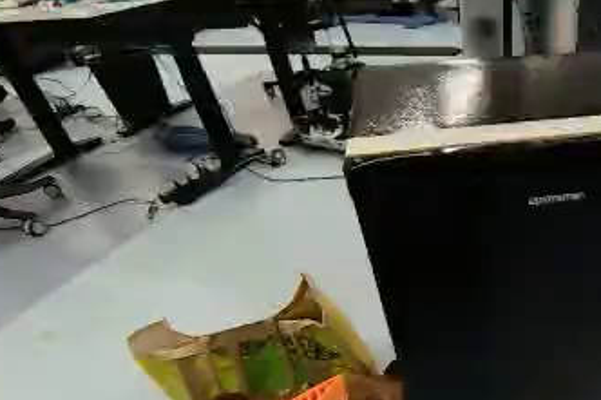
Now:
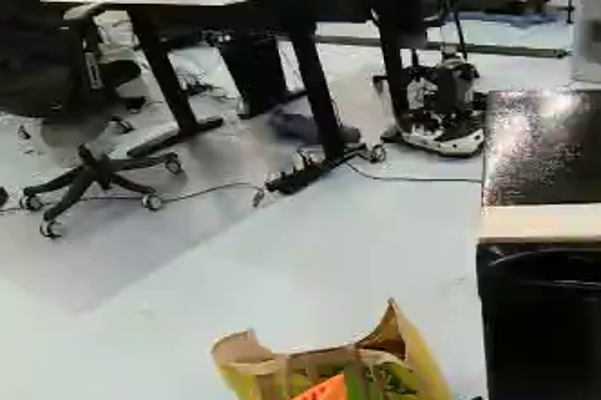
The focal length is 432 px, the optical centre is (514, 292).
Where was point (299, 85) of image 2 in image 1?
[184, 97]
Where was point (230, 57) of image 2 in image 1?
[102, 74]
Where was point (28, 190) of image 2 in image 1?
out of view
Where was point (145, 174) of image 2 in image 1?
[24, 200]
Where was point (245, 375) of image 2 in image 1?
[164, 361]
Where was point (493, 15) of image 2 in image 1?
[383, 17]
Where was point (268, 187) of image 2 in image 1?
[162, 199]
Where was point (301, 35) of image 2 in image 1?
[180, 46]
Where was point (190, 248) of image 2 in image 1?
[85, 269]
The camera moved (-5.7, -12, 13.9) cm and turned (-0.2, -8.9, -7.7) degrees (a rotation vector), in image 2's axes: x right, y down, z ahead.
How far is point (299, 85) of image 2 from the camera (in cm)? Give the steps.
Same point in image 1: (184, 97)
Lens distortion: small
Without the rotation = (184, 97) rotated by (0.2, 8.9, 7.7) degrees = (304, 79)
Parallax in y = 79 - 85 = -6 px, too small to triangulate
Depth ≈ 326.6 cm
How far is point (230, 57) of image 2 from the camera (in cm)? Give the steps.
Same point in image 1: (102, 74)
Lens distortion: too large to triangulate
Depth ≈ 268.4 cm
